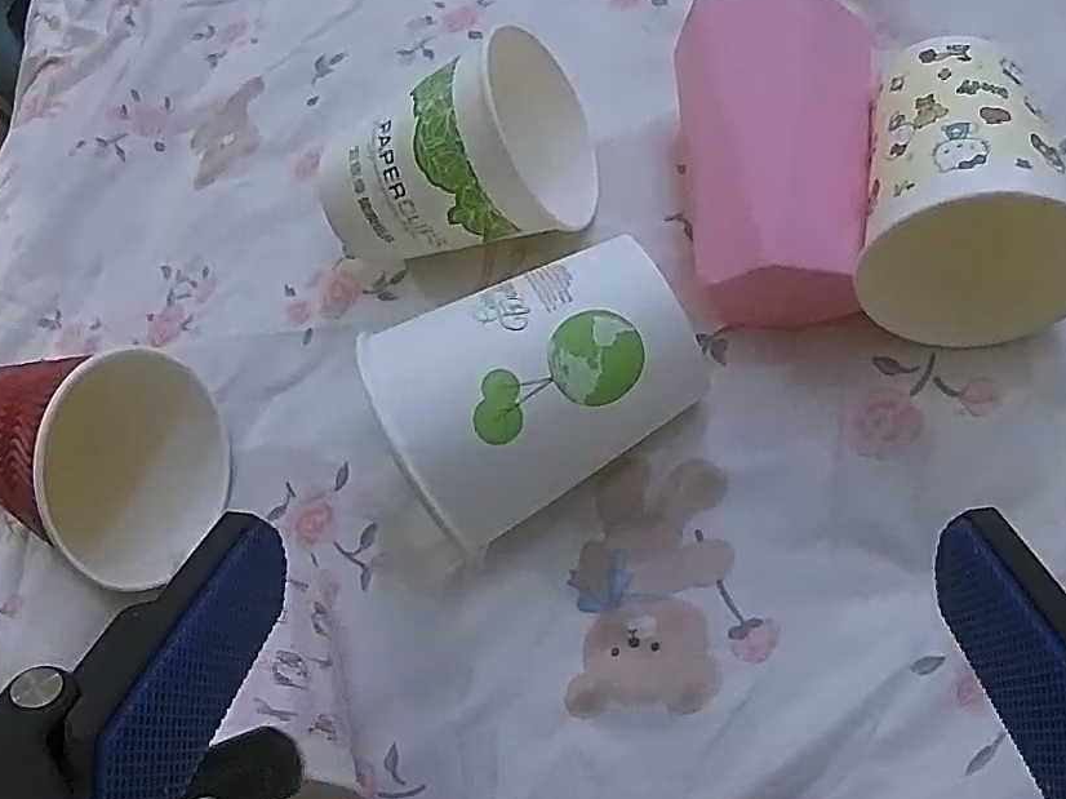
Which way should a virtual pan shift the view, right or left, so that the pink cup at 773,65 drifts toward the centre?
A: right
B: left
A
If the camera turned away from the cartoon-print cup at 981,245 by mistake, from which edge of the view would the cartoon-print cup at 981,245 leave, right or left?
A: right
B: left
A
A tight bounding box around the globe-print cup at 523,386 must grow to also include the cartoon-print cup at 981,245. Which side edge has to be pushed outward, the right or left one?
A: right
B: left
A
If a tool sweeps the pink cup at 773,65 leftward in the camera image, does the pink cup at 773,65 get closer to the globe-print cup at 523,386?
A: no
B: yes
B
